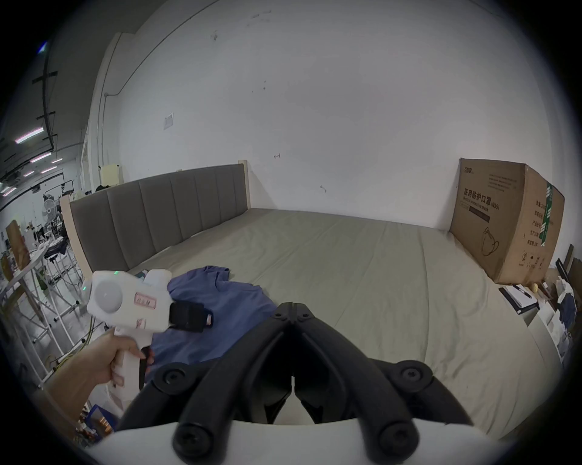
- the spot at pixel (292, 314) further from lens than the spot at pixel (281, 159)
Reply YES or NO.
= NO
- Quick one: the spot at pixel (209, 108) or the spot at pixel (334, 128), which is farther out from the camera?
= spot at pixel (209, 108)
- Give the 3D distance separating the spot at pixel (209, 108) and the spot at pixel (281, 159). I need it in millimetres. Number only.
= 880
- How far is the spot at pixel (318, 299) from me, looking through this camera (millimetres)? Number only.
= 422
- If I'm looking through this camera, how far away is the spot at pixel (427, 261) (millimetres)? Number only.
= 540
- How far does the camera sit from the spot at pixel (207, 307) (millimetres)? Number only.
= 380
- I'd like to know the distance between the spot at pixel (207, 307) and the spot at pixel (292, 314). I need it in millimetres. Number only.
= 385
